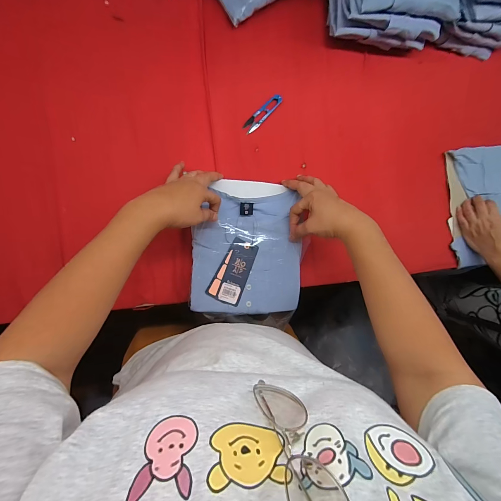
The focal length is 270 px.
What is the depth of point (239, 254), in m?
0.50
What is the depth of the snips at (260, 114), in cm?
54.5
